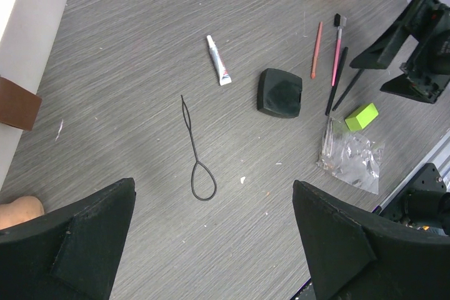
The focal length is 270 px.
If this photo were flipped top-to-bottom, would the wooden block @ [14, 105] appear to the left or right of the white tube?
left
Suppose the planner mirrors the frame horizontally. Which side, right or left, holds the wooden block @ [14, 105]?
right
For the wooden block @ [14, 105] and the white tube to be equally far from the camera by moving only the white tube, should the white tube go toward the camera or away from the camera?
toward the camera
